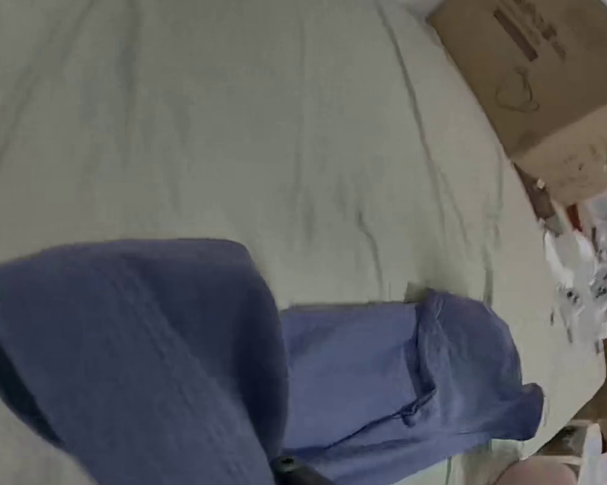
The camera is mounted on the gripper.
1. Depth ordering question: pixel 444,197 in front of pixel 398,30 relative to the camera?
Yes
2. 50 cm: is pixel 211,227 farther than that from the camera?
No
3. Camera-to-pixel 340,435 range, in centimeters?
22.7 cm
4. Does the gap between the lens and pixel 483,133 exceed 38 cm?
Yes
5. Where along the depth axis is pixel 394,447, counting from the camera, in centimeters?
24.7 cm
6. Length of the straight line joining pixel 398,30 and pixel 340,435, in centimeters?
85.8 cm
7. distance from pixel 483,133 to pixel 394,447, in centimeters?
72.6 cm
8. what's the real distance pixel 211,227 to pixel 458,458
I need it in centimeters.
37.0 cm
